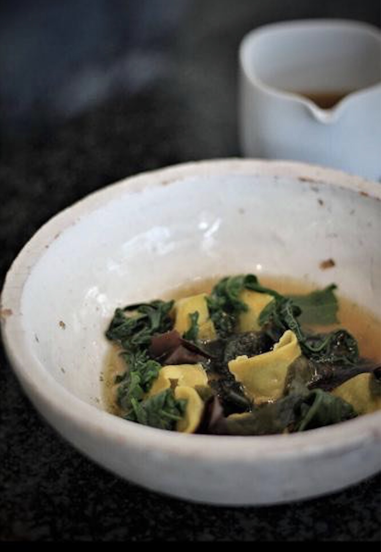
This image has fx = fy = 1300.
Operator: More than 5.4 centimetres wide: is that true of the yellow pasta parcel near <266, 370>? Yes or no?
Robot: no
Operator: More than 5 centimetres wide: is that true of the white ceramic pitcher? Yes or no?
Robot: yes
Operator: nearer the camera? the white ceramic pitcher or the yellow pasta parcel near <266, 370>
Robot: the yellow pasta parcel
Operator: Who's farther from the camera here, the dark leafy green near <288, 414> or the pitcher spout?
Robot: the pitcher spout
